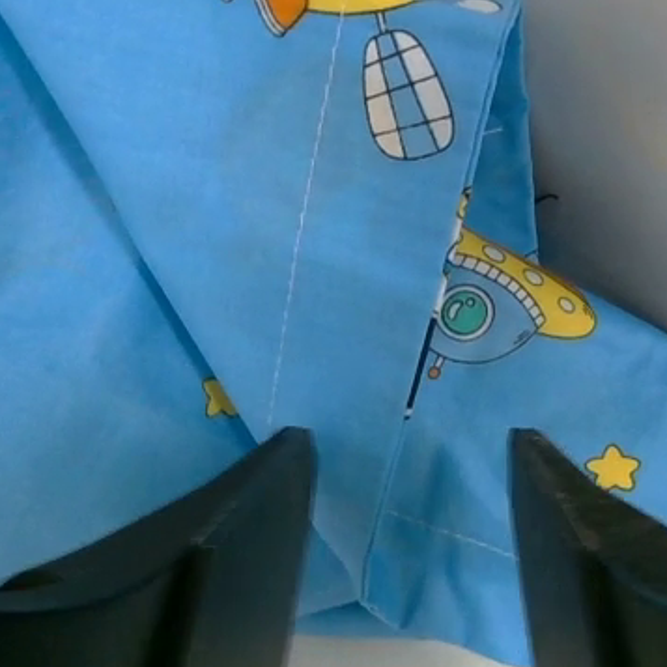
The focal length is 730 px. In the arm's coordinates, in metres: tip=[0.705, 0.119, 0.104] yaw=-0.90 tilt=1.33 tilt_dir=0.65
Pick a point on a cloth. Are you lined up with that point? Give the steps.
Cloth: at (170, 193)
Spot straight below the gripper: (405, 450)
Error right in the image ~ -0.048 m
Error up in the image ~ 0.043 m
Image right, in the arm's axes = (cos(yaw), sin(yaw)) = (cos(-0.90), sin(-0.90)) = (0.622, -0.783)
Image up, in the arm's axes = (-sin(yaw), cos(yaw)) = (0.783, 0.622)
Move = error right * image right + error up * image up = -0.048 * (0.622, -0.783) + 0.043 * (0.783, 0.622) = (0.004, 0.064) m
Target = tip + move = (0.705, 0.119) + (0.004, 0.064) = (0.709, 0.183) m
Distance to move = sqrt(0.004**2 + 0.064**2) = 0.064 m
Lined up (within 0.02 m)? 0.064 >= 0.02, so no
